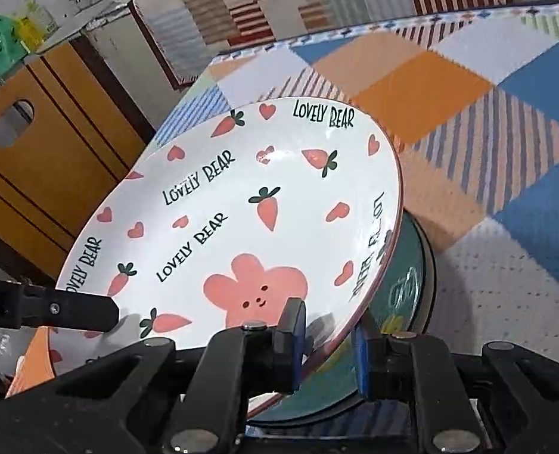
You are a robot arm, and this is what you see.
distance from camera to point (263,228)?
Looks like 0.211 meters.
Tell me the distance from the viewpoint to point (260,154).
It's 0.240 meters away.
Determine whether point (202,111) is positioned at a distance of less than 1.6 meters from the camera. Write 1 for yes and 0 for no.
1
